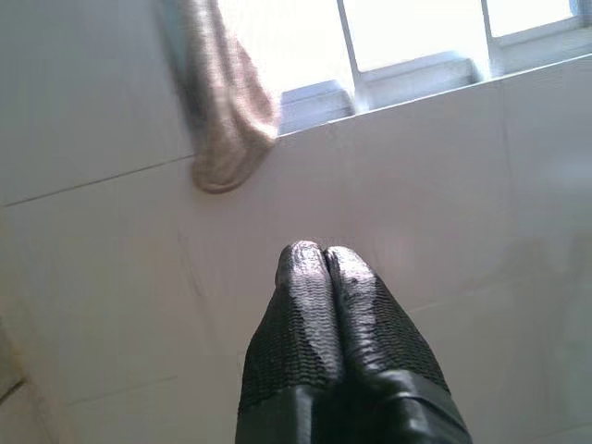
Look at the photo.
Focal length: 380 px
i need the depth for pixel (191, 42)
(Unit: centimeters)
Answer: 37.7cm
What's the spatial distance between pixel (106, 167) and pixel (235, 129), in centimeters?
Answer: 15.5cm
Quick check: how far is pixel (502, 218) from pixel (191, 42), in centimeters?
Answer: 40.5cm
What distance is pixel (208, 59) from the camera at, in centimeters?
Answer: 36.8cm
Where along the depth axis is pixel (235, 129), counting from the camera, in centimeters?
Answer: 36.9cm
